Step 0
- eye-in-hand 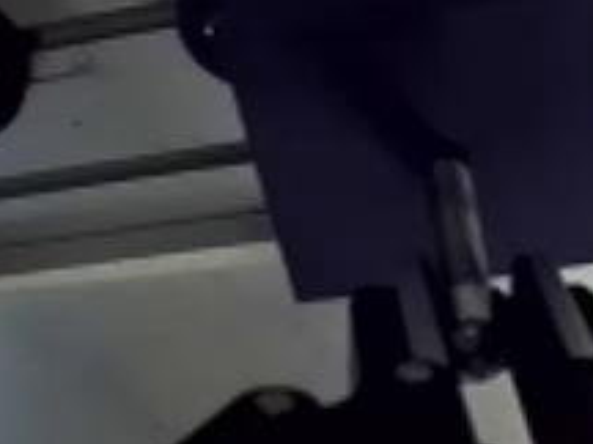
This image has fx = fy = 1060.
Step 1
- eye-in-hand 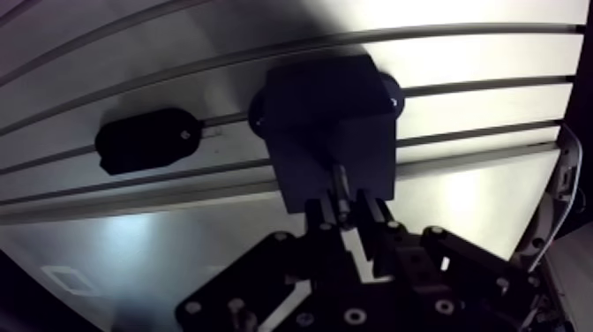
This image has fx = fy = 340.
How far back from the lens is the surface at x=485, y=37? 20.6 centimetres
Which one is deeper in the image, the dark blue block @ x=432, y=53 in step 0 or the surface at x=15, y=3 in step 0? The surface at x=15, y=3 in step 0
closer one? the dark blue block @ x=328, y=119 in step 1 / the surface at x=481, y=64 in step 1 The dark blue block @ x=328, y=119 in step 1
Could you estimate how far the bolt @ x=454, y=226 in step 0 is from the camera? 19.1 centimetres
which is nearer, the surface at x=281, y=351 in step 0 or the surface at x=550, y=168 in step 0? The surface at x=550, y=168 in step 0
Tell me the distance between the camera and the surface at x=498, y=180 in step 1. 29.1 centimetres
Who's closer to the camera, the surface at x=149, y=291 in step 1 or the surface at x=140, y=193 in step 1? The surface at x=140, y=193 in step 1
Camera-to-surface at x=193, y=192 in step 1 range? 32.4 centimetres
